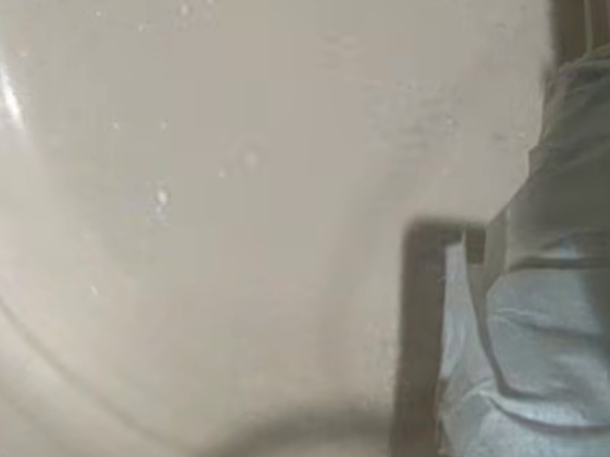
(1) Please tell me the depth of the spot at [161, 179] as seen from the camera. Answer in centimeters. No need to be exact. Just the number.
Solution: 18
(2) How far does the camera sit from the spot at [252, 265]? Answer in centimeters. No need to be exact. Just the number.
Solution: 18
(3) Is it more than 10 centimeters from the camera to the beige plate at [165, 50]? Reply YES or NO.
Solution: YES
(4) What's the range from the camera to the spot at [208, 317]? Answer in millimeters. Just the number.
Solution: 185
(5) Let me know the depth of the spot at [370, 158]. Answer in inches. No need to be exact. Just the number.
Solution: 6
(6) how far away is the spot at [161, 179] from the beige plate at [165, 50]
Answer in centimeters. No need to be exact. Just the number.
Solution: 2
